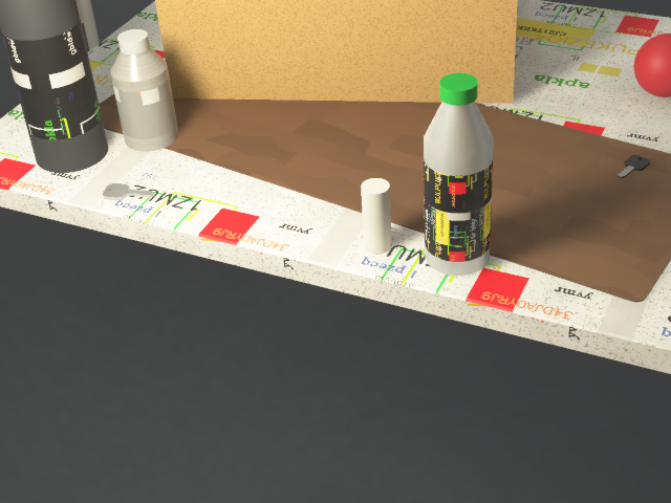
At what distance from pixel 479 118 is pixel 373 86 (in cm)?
32.7

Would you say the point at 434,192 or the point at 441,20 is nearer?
the point at 434,192

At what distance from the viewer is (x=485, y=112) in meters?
1.169

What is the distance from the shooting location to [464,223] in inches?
36.20

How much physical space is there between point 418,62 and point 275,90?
16.4cm

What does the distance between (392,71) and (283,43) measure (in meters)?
0.121

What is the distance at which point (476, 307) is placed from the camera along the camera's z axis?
0.930 metres

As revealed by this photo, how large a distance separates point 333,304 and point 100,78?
0.865 m

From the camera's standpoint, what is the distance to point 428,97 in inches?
46.89

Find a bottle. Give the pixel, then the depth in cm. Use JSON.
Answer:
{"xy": [143, 93], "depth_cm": 110.7}

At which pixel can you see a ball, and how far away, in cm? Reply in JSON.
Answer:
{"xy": [666, 65], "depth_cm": 113.0}

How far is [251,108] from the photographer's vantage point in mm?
1206

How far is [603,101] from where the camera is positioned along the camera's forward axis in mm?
1177

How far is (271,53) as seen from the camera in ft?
3.884

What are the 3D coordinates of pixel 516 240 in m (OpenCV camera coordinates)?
(0.163, -0.010, 0.988)

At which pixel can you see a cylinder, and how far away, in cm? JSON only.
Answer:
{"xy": [376, 215], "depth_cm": 96.1}

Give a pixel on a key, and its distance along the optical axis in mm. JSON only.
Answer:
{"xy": [123, 192], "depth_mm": 1086}

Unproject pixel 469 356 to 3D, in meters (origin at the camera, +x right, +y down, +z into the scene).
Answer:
(0.234, 0.184, 1.916)

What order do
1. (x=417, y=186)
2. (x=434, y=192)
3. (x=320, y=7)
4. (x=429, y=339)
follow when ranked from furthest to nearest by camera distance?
(x=429, y=339), (x=320, y=7), (x=417, y=186), (x=434, y=192)

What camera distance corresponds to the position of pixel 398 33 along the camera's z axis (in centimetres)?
114.8
